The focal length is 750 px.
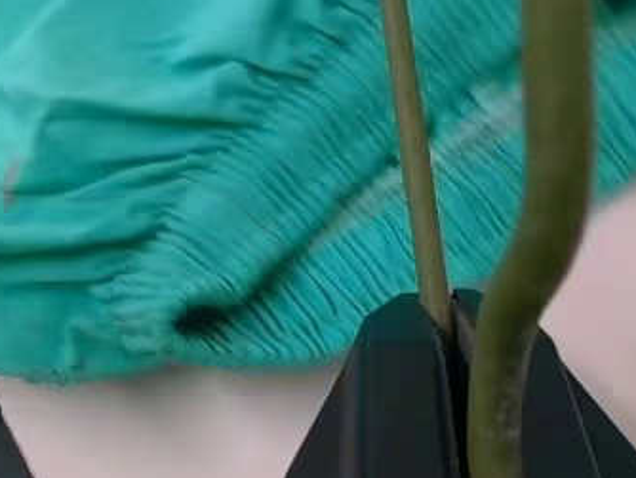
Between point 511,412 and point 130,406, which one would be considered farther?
point 130,406

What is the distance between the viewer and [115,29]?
153 mm

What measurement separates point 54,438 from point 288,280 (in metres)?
0.066

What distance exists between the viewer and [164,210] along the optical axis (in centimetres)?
14.1

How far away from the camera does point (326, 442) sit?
66 mm

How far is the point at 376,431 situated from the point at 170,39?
0.105m

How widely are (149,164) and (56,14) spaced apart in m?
0.044

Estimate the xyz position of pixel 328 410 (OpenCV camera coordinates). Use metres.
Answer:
(0.001, 0.016, 0.070)

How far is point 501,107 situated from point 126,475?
0.345 ft

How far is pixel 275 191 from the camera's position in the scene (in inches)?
5.39

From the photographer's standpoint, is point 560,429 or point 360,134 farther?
point 360,134

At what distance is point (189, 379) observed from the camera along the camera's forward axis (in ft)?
0.507

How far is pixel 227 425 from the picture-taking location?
0.151m

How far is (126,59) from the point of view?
5.84 inches

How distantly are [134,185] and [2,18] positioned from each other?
6.3 centimetres

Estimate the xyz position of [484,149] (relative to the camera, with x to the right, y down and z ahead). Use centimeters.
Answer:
(3.0, -1.6, 13.6)

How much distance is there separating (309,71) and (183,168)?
0.029m

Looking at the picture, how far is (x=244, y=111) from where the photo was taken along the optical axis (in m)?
0.140

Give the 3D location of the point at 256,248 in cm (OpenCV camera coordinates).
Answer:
(-1.1, 0.2, 13.6)

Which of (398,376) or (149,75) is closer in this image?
(398,376)

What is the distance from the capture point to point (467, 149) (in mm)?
137
